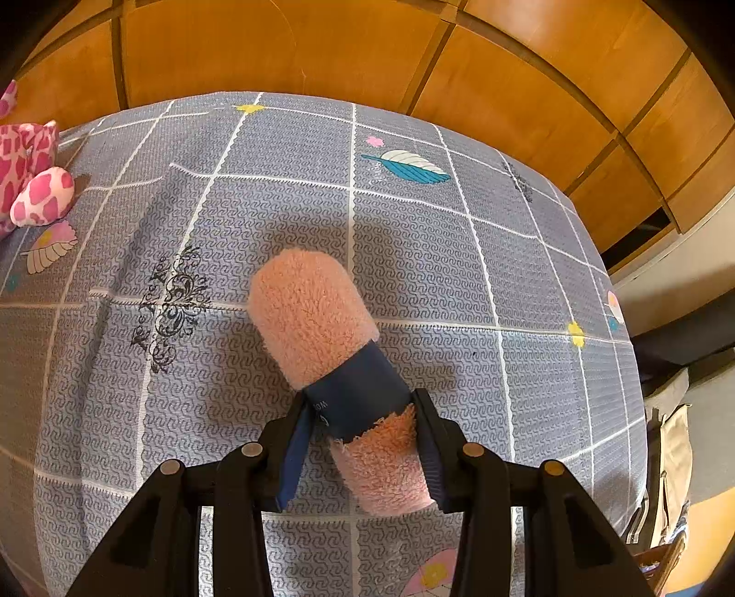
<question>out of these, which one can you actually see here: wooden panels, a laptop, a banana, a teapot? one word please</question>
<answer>panels</answer>
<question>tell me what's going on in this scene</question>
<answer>a black two-fingered gripper is reaching down around a rolled-up fuzzy peach item with a dark band on it. it's lying on a grey patterned cover with pale grid lines, and there are wooden panels behind. part of a pink spotted plush-looking thing shows at the left edge.</answer>
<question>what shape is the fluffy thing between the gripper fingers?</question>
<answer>it's a cylinder with rounded ends.</answer>
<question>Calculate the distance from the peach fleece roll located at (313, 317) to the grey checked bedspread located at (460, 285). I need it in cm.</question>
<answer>11.6cm.</answer>
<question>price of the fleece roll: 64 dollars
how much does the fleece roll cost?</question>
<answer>the fleece roll costs 64 dollars.</answer>
